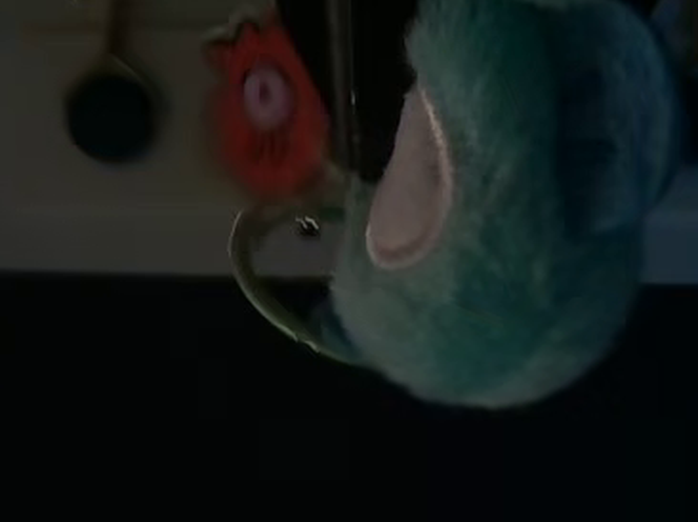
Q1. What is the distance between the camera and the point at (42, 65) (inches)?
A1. 8

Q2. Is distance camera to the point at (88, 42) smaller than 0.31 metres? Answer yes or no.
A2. yes

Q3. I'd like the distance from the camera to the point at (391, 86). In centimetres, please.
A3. 7

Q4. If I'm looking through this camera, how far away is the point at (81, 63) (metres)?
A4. 0.20

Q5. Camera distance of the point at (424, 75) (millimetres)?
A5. 64

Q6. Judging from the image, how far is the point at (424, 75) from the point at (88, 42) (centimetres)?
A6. 16

